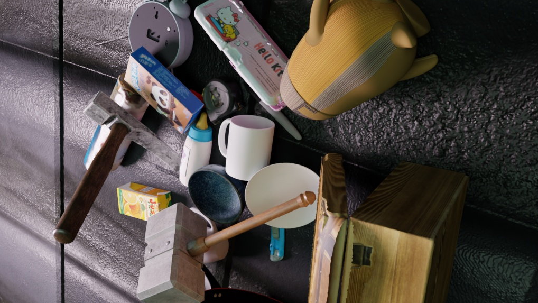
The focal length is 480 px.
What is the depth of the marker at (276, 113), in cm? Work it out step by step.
Opposite edges: (248, 86), (301, 139)
Physical size across the line of sight ≈ 12.5 cm
Size in the image = √((301 − 248)² + (139 − 86)²) = 75 px
Depth = focal length × physical size / size in the image = 480 × 12.5 / 75 = 80.0 cm
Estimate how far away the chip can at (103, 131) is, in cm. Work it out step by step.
Opposite edges: (124, 74), (84, 166)
Physical size across the line of sight ≈ 20.2 cm
Size in the image = √((124 − 84)² + (166 − 74)²) = 100 px
Depth = focal length × physical size / size in the image = 480 × 20.2 / 100 = 97.0 cm
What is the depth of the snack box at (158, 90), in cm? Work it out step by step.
Opposite edges: (129, 57), (195, 120)
Physical size across the line of sight ≈ 16.3 cm
Size in the image = √((195 − 129)² + (120 − 57)²) = 91 px
Depth = focal length × physical size / size in the image = 480 × 16.3 / 91 = 86.0 cm
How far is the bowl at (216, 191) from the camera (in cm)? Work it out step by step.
Opposite edges: (216, 164), (217, 223)
Physical size across the line of sight ≈ 10.6 cm
Size in the image = √((217 − 216)² + (223 − 164)²) = 59 px
Depth = focal length × physical size / size in the image = 480 × 10.6 / 59 = 86.2 cm
